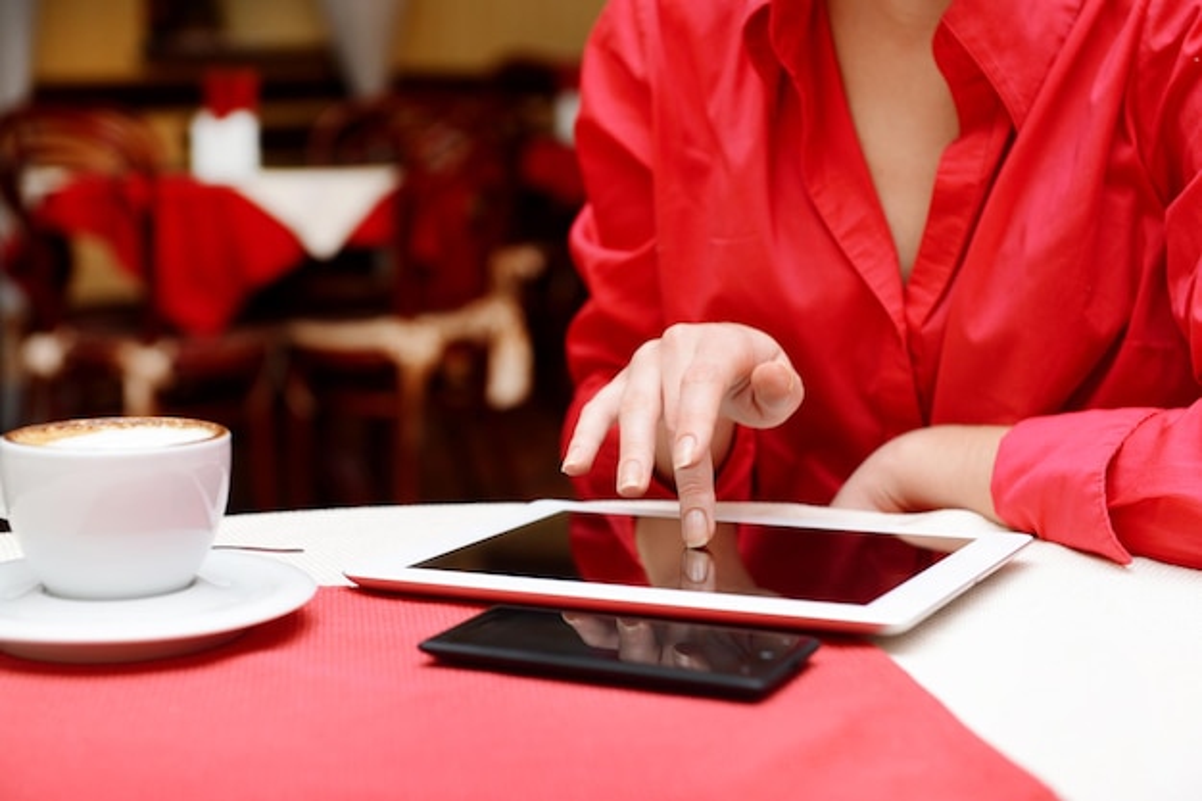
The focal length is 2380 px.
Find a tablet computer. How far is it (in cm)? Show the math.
Position in the image: (713, 575)
Endpoints: (344, 569), (1030, 540)
Apparent size = √((1030 − 344)² + (569 − 540)²) = 687 px
True size ≈ 28.0 cm
Distance = focal length × true size / apparent size = 2380 × 28.0 / 687 = 97.0 cm
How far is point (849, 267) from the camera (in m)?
1.348
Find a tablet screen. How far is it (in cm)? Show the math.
Position in the image: (722, 561)
Endpoints: (415, 565), (968, 542)
Apparent size = √((968 − 415)² + (565 − 542)²) = 553 px
True size ≈ 22.9 cm
Distance = focal length × true size / apparent size = 2380 × 22.9 / 553 = 98.6 cm
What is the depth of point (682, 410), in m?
1.048
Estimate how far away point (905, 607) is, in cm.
89.2
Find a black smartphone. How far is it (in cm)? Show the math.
Position in the image: (626, 650)
Endpoints: (423, 642), (803, 665)
Apparent size = √((803 − 423)² + (665 − 642)²) = 381 px
True size ≈ 13.6 cm
Distance = focal length × true size / apparent size = 2380 × 13.6 / 381 = 85.0 cm
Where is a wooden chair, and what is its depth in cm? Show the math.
Position in the image: (413, 302)
Endpoints: (363, 502), (452, 110)
Apparent size = √((452 − 363)² + (502 − 110)²) = 402 px
True size ≈ 59.4 cm
Distance = focal length × true size / apparent size = 2380 × 59.4 / 402 = 351.7 cm
